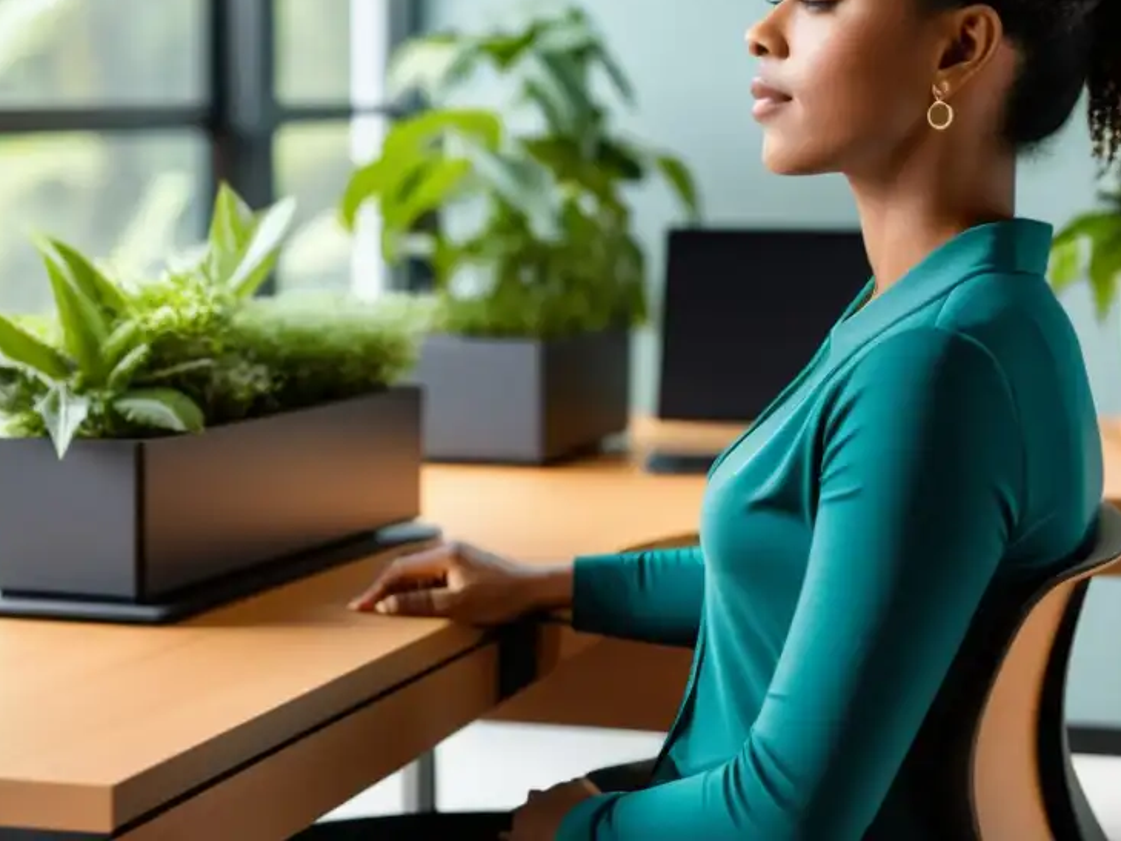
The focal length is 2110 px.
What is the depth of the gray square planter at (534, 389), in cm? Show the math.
Endpoints: (423, 401), (630, 396)
Actual size ~ 28.2 cm
Apparent size = sqrt((630 - 423)**2 + (401 - 396)**2) = 207 px
Distance = focal length * actual size / apparent size = 2110 * 28.2 / 207 = 287.4 cm
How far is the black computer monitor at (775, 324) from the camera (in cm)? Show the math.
Endpoints: (663, 278), (868, 277)
Actual size ~ 28.4 cm
Apparent size = sqrt((868 - 663)**2 + (278 - 277)**2) = 205 px
Distance = focal length * actual size / apparent size = 2110 * 28.4 / 205 = 292.3 cm
